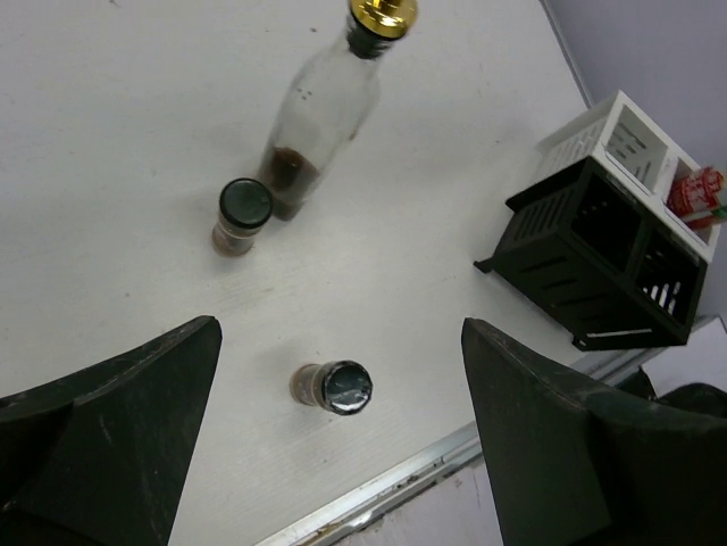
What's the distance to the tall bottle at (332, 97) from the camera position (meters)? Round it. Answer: Roughly 0.27 m from the viewpoint.
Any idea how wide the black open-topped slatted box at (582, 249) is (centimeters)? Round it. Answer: 15 cm, roughly.
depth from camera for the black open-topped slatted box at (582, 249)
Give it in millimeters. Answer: Depth: 419 mm.
